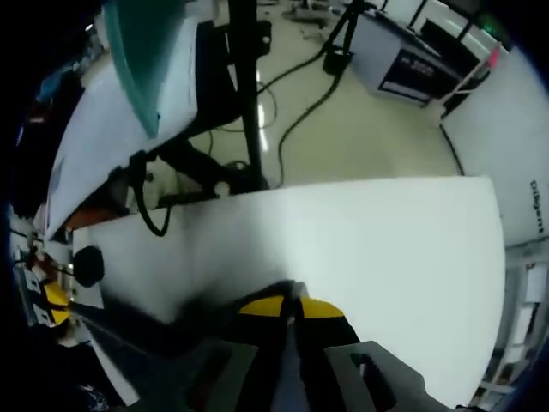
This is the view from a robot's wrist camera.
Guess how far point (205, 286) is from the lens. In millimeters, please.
Somewhere near 187 millimeters.
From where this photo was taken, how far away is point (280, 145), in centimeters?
About 115.3 centimeters.
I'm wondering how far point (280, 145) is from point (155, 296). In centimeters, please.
I'd say 113.9 centimeters.
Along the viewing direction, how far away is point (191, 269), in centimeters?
19.0 centimeters.
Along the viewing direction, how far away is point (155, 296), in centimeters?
Somewhere near 17.4 centimeters.
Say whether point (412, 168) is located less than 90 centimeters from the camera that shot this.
No
